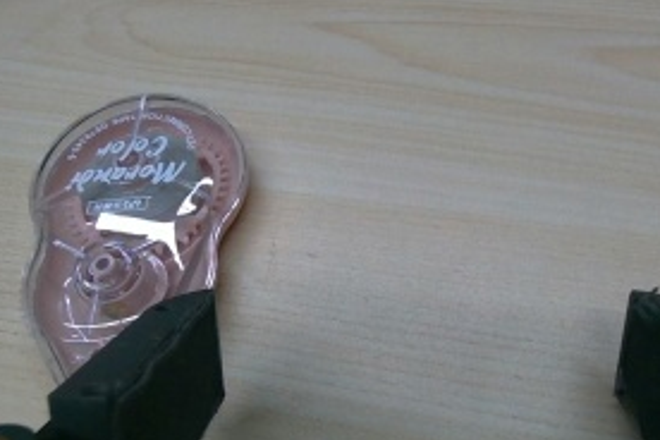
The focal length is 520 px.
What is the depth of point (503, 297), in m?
0.118
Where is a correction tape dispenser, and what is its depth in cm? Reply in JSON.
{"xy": [142, 182], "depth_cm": 12.0}
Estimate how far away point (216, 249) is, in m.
0.120
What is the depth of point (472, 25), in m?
0.168
